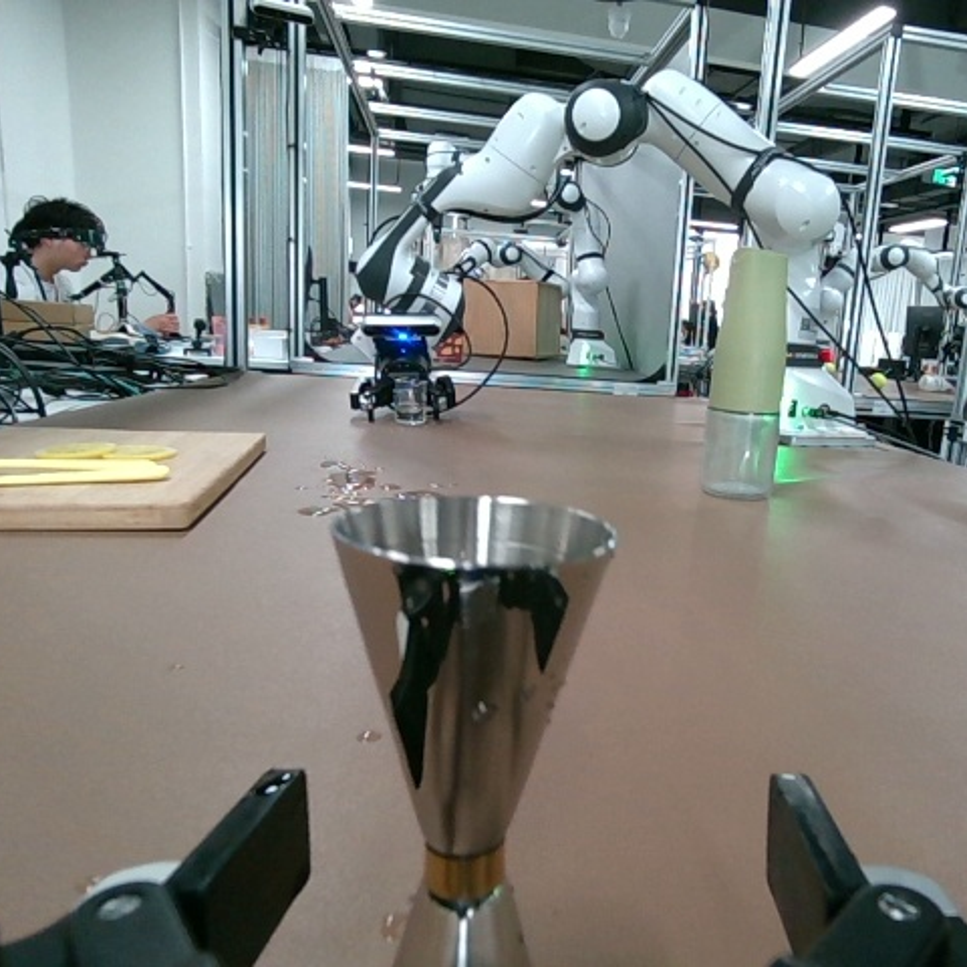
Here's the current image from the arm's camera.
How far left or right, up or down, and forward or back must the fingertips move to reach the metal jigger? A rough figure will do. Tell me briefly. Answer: Approximately 1 centimetre left, 5 centimetres up and 4 centimetres back.
